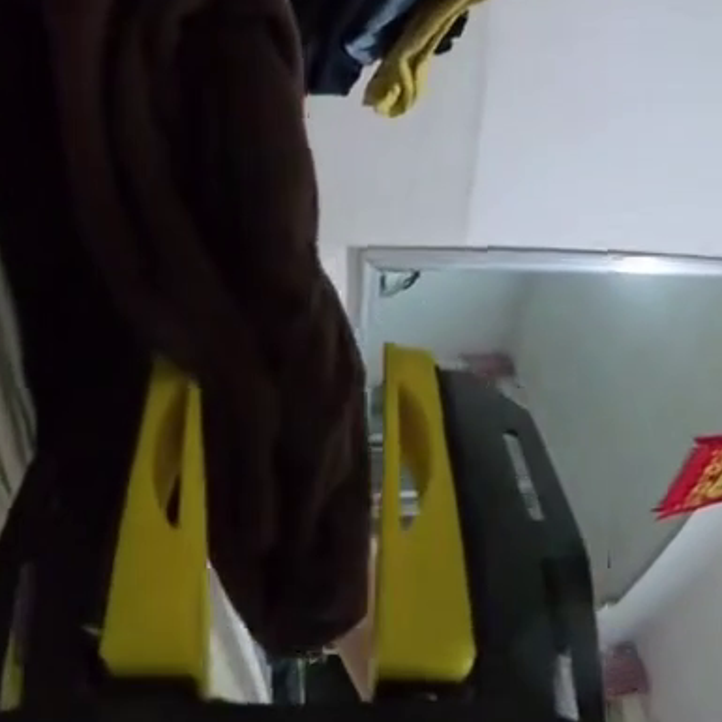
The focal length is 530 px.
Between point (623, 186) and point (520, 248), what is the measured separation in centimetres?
31.8

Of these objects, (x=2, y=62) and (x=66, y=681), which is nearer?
(x=66, y=681)

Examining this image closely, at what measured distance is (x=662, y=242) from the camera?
1.35 metres

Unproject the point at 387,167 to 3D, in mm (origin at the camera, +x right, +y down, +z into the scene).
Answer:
(65, -438, 1160)

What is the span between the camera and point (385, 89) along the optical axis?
1.620 ft

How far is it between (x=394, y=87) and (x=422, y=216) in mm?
768

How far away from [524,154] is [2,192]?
1.21m

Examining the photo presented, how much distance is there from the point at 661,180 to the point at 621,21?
1.417 ft

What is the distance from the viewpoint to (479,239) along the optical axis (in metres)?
1.30

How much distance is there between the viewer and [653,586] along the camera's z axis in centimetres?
256.4

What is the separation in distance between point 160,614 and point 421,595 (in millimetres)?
37

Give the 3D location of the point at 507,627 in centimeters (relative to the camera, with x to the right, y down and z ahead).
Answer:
(2.1, 3.7, 6.8)

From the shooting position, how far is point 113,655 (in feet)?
0.20

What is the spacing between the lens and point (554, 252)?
133.8 cm

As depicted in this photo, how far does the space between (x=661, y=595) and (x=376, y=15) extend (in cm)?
329.9

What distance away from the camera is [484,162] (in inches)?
46.08

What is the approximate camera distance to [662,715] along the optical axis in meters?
2.51

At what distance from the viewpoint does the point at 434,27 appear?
382 millimetres

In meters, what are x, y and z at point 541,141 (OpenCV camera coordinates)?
(0.429, -0.507, 1.148)
